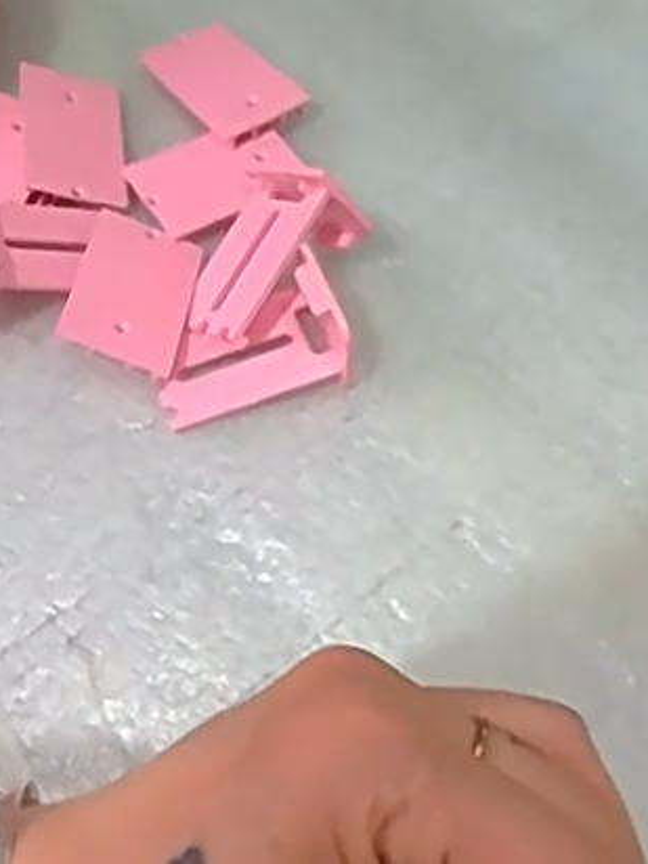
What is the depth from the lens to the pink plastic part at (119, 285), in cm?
36.8
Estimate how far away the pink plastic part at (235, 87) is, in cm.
40.9
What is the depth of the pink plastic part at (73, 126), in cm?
39.3
